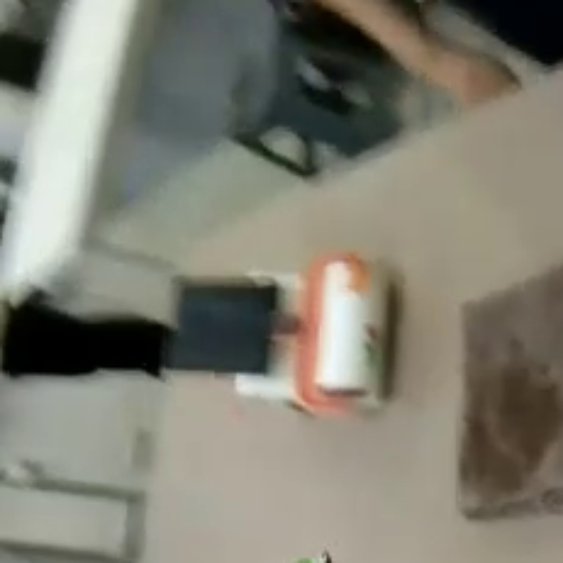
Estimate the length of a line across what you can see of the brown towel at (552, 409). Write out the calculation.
Physical span: about 15.3 cm
Opposite edges: (550, 508), (557, 269)
Span in pixels = sqrt((557 - 550)^2 + (508 - 269)^2) = 239 px
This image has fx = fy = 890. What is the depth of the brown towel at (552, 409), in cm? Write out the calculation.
Distance = focal length * physical span / span in pixels = 890 * 15.3 / 239 = 57.0 cm
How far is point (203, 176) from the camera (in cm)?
310.2
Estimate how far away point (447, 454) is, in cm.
63.9
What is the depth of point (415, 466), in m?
0.665
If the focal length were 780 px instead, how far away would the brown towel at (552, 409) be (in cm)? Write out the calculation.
Distance = focal length * physical span / span in pixels = 780 * 15.3 / 239 = 49.9 cm
